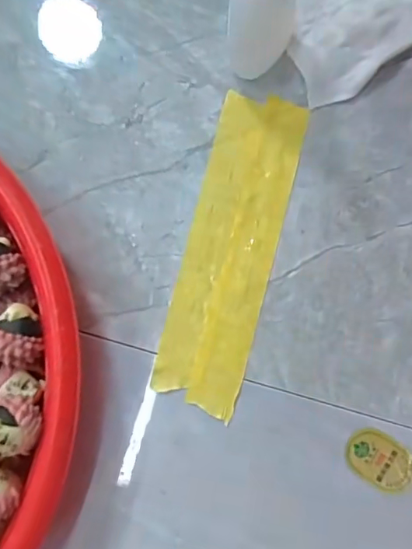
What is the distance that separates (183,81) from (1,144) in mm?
82

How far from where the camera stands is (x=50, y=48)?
0.225 metres

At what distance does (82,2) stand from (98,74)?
0.035 meters

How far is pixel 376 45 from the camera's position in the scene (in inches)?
8.41

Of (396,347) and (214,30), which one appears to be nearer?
(396,347)

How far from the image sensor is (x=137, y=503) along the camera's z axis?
0.605 ft

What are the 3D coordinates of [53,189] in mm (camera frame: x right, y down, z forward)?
(-63, -35, 211)

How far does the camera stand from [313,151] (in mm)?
211

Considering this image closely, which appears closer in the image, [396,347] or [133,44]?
[396,347]

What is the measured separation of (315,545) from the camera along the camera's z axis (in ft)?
0.588

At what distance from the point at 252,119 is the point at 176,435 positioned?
0.134m

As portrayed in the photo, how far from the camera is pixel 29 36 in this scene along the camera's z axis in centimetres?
22.6

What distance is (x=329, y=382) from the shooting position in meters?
0.190

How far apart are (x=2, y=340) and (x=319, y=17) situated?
188 mm

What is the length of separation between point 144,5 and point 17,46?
5.9 cm

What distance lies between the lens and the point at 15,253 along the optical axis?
0.601 feet

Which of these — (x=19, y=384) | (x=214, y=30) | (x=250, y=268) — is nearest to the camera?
(x=19, y=384)

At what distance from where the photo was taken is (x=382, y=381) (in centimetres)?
18.9

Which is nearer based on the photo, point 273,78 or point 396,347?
point 396,347

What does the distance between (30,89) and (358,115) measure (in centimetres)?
14.4

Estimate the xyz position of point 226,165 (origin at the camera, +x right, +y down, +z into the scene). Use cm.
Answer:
(0.9, -4.6, 21.1)

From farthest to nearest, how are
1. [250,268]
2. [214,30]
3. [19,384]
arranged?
[214,30] → [250,268] → [19,384]

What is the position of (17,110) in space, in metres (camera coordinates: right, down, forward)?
(-0.081, -0.071, 0.221)
